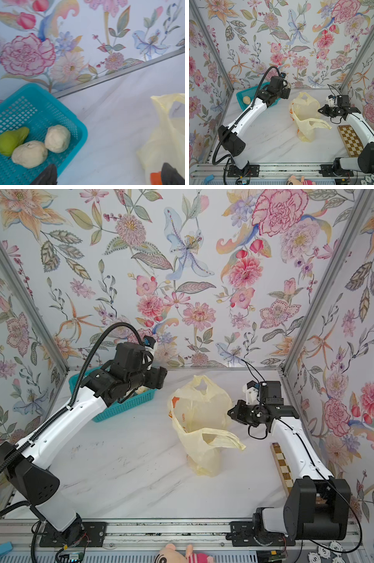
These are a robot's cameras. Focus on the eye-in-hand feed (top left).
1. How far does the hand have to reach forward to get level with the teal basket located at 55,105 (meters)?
Approximately 0.257 m
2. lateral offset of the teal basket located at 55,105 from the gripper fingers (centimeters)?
15.5 cm left
